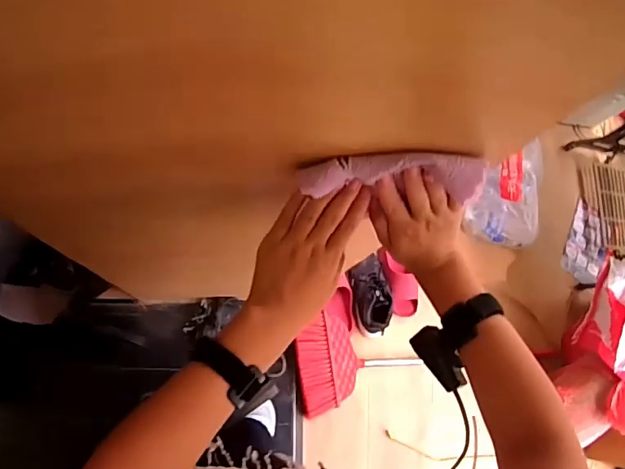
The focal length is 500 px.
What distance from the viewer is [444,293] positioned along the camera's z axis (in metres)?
0.46

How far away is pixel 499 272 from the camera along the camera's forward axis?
1.51m

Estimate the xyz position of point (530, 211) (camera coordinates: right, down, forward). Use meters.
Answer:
(0.637, -0.079, 1.368)

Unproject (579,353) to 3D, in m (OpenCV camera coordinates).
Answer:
(0.808, 0.332, 1.319)

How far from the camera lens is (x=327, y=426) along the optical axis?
130.4 centimetres

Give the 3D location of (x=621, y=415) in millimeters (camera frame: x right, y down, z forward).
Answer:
(866, 464, 1125)

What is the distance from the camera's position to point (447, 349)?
452 mm

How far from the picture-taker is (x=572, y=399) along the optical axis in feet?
3.98

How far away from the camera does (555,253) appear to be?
158.0 centimetres

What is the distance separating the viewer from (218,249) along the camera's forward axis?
1016 mm

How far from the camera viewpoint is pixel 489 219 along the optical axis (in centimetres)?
143.5

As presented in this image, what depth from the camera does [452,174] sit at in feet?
1.16
